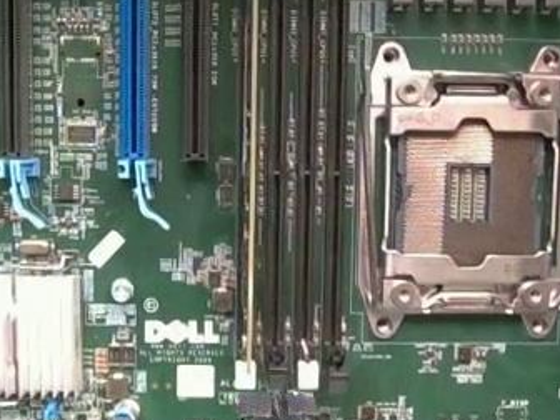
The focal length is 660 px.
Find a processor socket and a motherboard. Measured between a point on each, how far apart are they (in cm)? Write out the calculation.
Processor socket: at (464, 159), depth ≈ 22.7 cm
Motherboard: at (269, 130), depth ≈ 22.6 cm
Offset in the image plane ≈ 6.8 cm
Depth offset = 22.7 − 22.6 = 0.1 cm
Distance = √(offset in the image plane² + depth offset²) = √(6.8² + 0.1²) = 6.8 cm
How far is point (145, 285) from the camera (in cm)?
23.2
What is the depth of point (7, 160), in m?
0.215
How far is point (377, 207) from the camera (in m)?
0.229
